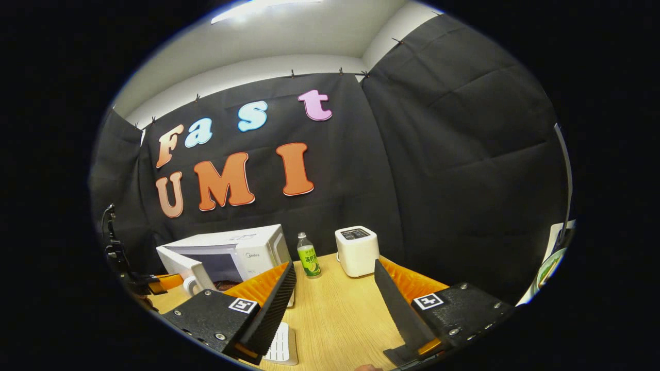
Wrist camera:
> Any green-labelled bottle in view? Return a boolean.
true
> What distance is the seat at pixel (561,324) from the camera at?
I can't see the seat here.
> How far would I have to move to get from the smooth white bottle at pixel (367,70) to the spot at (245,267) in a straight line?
This image doesn't seem to have a smooth white bottle in it.
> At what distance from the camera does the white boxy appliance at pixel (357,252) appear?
0.469 metres
